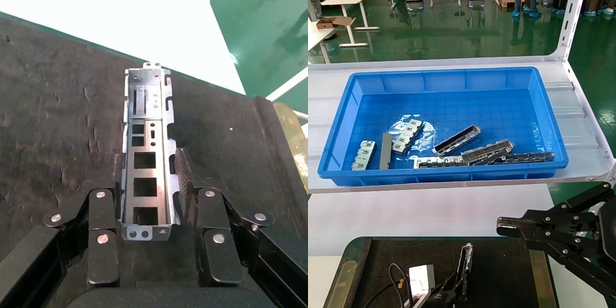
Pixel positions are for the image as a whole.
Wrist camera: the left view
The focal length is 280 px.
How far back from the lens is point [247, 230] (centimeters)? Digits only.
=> 11
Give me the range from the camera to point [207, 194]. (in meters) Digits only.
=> 0.12
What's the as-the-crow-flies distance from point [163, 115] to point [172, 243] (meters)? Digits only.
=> 0.08
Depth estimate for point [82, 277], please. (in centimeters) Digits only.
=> 14
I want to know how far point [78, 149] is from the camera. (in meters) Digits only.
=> 0.17
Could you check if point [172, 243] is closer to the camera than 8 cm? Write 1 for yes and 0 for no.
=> 0
